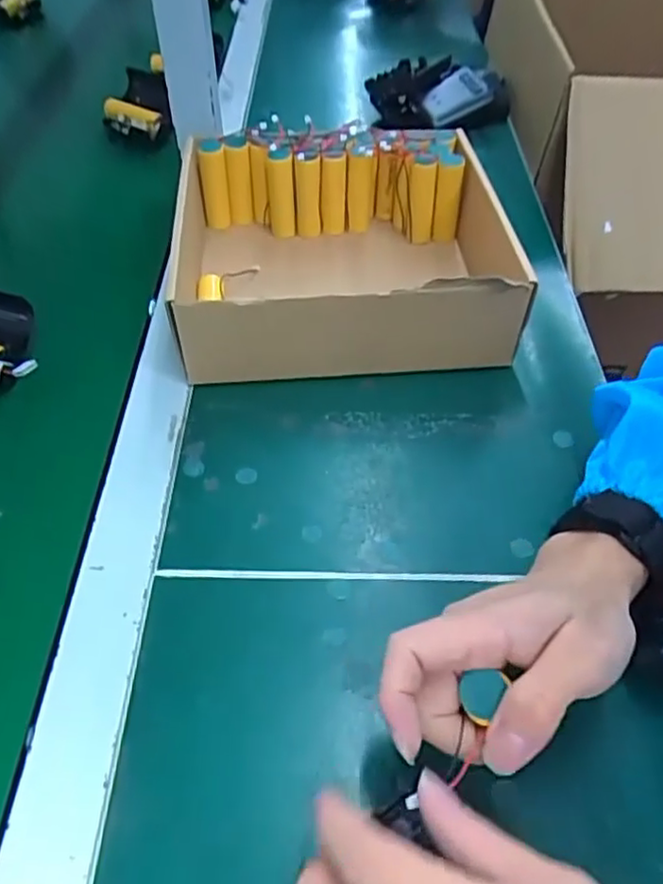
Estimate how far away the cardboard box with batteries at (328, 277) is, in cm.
51.6
